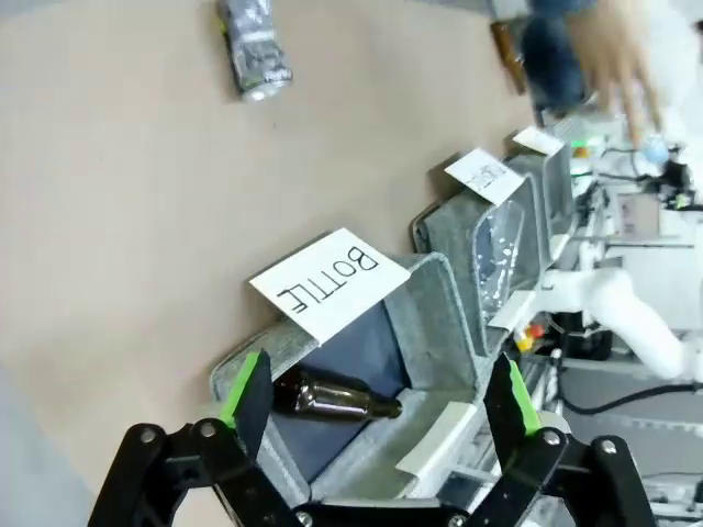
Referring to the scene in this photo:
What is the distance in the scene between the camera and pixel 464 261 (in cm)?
51.2

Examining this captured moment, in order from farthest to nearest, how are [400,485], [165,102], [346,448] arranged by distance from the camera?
[346,448] > [400,485] > [165,102]

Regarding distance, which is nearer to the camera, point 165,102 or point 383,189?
point 165,102

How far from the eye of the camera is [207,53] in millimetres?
323

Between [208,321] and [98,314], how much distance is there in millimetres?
102

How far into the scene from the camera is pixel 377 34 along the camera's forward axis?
498 millimetres

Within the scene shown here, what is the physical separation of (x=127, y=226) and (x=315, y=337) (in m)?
0.180

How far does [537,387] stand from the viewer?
1.230m

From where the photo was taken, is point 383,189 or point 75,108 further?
point 383,189

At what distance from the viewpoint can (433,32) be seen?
605 millimetres

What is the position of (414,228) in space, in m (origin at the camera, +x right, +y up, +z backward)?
(0.089, 0.057, -0.558)

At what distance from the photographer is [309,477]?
42.4 cm

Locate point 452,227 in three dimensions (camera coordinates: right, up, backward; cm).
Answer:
(13.4, 5.5, -51.8)

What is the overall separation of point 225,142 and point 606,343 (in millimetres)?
3240

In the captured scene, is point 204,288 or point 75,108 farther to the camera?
point 204,288

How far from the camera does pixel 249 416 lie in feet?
0.380

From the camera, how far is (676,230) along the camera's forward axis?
2.347 m

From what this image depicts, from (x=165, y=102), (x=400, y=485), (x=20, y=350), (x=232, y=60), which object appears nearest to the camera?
(x=20, y=350)

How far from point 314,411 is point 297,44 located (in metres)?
0.394

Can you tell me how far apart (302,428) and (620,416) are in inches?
125.61

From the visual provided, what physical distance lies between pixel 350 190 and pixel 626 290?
0.822 metres

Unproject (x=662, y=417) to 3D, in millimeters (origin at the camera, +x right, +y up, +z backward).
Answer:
(2434, -1161, -2277)

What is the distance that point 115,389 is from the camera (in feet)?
0.912
